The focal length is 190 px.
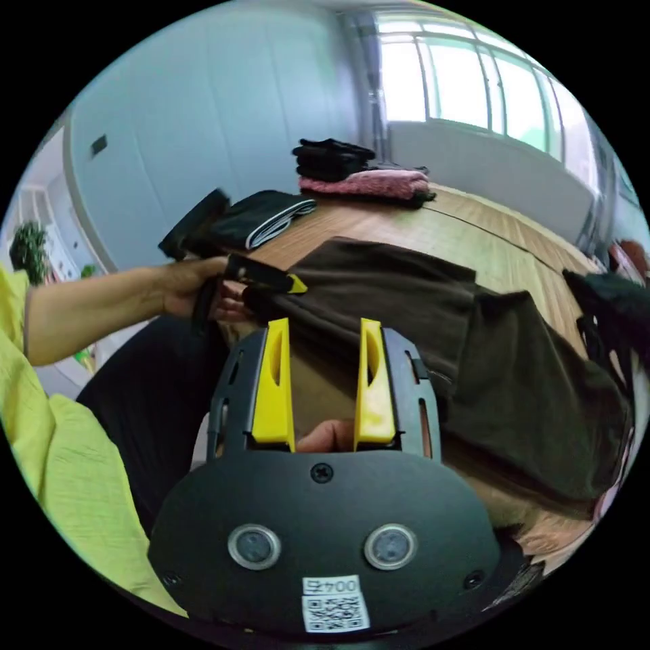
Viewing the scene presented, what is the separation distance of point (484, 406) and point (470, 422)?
0.03m

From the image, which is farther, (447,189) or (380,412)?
(447,189)

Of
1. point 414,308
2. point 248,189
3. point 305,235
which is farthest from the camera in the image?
point 248,189

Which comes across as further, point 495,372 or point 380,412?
point 495,372

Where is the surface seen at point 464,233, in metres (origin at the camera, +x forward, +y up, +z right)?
(0.518, 0.348, 0.488)

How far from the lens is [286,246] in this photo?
52.3 centimetres

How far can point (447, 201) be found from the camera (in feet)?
2.59

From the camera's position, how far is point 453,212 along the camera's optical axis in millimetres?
662

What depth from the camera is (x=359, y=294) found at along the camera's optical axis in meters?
0.31

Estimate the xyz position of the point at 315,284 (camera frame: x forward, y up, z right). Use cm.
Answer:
(34.2, 8.5, -2.2)

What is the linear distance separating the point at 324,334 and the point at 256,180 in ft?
5.60

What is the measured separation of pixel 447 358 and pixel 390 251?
236 mm

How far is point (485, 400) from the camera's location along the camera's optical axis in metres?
0.19

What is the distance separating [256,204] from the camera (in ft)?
2.10

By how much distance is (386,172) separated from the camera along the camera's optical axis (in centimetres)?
65.1

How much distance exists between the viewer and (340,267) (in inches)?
14.32

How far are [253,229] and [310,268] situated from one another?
306mm

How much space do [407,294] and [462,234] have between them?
19.04 inches

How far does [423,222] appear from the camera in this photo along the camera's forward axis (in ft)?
1.89

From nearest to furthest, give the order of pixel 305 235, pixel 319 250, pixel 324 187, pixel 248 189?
pixel 319 250
pixel 305 235
pixel 324 187
pixel 248 189

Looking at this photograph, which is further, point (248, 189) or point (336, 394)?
point (248, 189)

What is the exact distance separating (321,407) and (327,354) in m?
0.08

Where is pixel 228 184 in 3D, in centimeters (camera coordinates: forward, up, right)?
(109.8, 113.9, -76.6)
